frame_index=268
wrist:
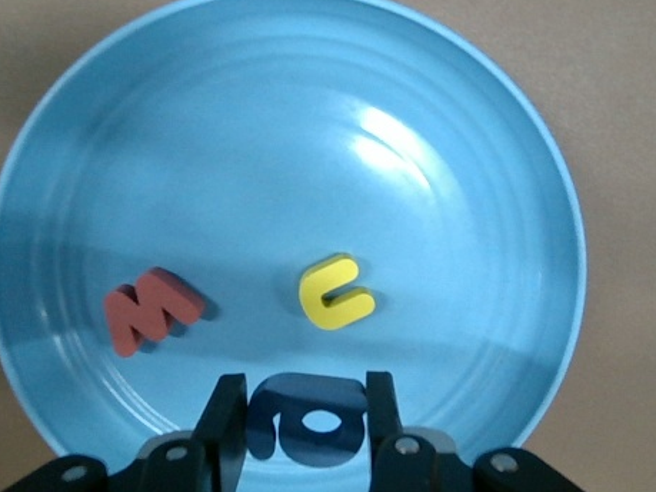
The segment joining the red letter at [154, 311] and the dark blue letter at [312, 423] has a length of 80 mm.
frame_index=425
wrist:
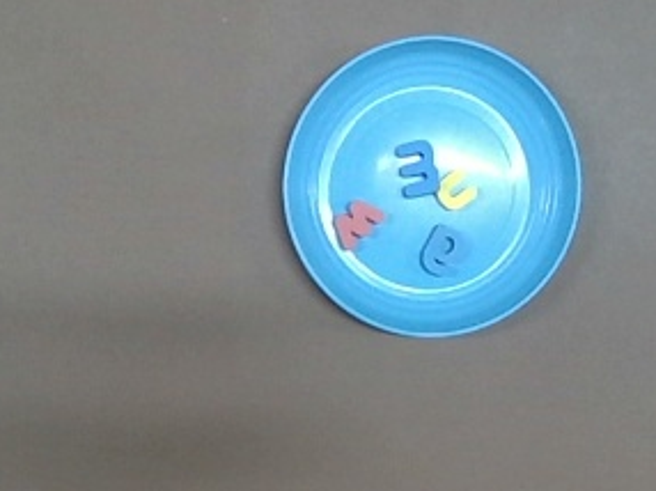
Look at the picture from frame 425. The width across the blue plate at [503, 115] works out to 197 mm.
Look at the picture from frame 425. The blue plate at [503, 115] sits 598 mm from the camera.
